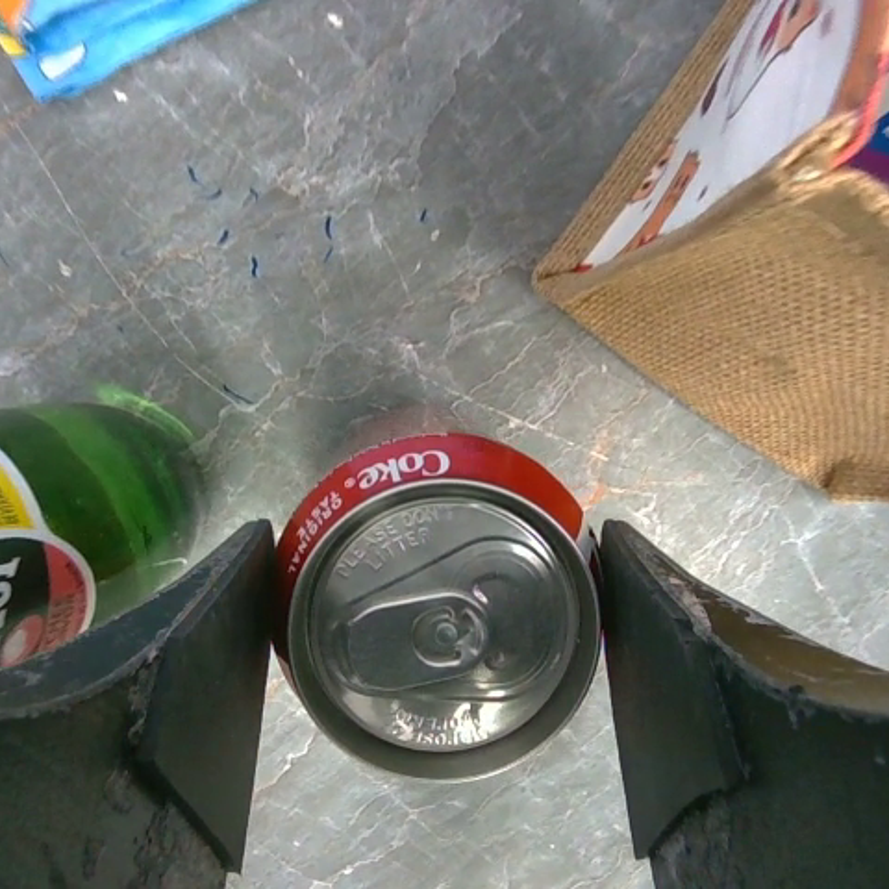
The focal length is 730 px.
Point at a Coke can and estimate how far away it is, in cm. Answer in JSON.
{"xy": [438, 634], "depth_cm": 12.4}
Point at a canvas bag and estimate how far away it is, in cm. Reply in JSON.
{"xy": [825, 315], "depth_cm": 14.6}
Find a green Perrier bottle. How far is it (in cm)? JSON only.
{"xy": [6, 528], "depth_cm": 12.9}
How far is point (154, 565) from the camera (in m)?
0.18
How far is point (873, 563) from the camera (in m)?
0.27
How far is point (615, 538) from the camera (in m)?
0.13
